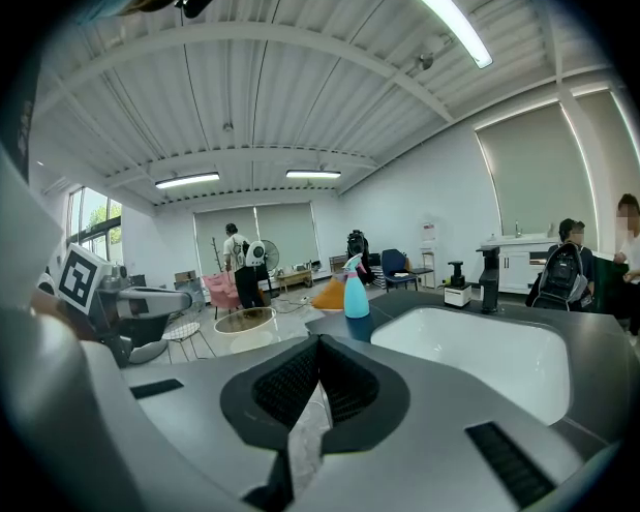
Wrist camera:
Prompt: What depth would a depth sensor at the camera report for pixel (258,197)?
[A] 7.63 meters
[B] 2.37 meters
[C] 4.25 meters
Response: C

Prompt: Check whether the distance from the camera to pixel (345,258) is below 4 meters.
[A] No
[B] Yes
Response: A

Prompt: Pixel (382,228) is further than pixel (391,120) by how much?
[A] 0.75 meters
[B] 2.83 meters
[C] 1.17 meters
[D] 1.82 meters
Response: D

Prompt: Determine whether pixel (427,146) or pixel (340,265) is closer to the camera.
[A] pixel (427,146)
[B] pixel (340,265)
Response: A

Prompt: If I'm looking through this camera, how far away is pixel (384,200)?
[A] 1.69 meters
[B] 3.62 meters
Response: B

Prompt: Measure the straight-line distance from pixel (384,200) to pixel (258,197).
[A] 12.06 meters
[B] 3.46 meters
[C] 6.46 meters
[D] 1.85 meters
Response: B

